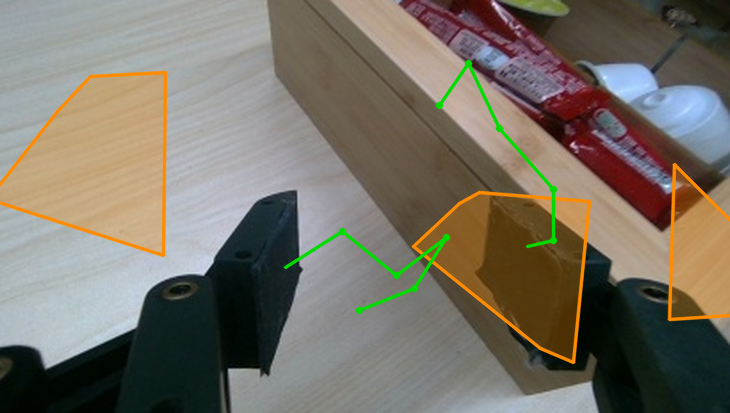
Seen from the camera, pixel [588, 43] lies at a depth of 22.1cm.
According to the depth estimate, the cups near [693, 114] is 15.1cm from the camera.
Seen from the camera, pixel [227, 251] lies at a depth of 7.3cm.
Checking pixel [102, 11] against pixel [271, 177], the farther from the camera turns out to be pixel [102, 11].
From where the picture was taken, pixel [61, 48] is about 24.6cm away.
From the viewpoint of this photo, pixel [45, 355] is 15.3cm away.
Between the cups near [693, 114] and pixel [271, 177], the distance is 19.0cm.
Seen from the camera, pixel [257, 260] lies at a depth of 7.1cm.
